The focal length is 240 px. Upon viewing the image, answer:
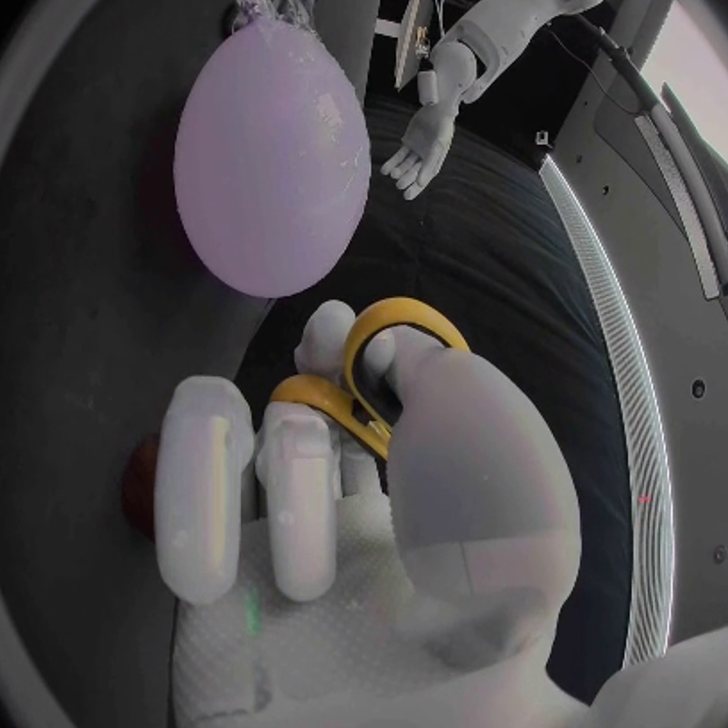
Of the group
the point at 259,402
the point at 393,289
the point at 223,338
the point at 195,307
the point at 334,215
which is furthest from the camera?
the point at 393,289

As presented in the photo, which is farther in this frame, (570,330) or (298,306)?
(570,330)

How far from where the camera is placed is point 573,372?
90.8 centimetres

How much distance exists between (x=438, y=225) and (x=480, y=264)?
26.0 centimetres

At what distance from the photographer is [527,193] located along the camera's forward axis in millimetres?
1545

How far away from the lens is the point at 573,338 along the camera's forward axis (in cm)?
99.6

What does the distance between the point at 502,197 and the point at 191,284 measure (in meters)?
1.862

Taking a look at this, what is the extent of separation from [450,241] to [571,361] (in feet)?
2.575

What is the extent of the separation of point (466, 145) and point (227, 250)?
2327 mm

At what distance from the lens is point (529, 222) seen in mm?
1337

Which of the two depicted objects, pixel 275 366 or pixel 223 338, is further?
pixel 275 366

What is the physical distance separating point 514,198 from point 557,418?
1376 mm

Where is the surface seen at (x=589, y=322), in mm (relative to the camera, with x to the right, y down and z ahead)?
(1392, -231, 1082)

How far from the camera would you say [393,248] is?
3.151 ft

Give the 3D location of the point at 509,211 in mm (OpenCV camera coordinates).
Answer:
(961, -840, 1321)

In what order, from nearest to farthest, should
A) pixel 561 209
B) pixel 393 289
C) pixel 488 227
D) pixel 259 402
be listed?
pixel 259 402
pixel 393 289
pixel 488 227
pixel 561 209

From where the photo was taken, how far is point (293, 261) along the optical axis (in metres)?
0.164

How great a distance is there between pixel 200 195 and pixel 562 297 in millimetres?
1626

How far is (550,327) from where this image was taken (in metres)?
0.983

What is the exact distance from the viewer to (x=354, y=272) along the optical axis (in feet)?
2.870

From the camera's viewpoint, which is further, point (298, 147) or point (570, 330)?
point (570, 330)

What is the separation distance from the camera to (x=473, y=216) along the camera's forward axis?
1187 mm

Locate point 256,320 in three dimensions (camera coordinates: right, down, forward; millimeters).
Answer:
(-174, -57, 367)
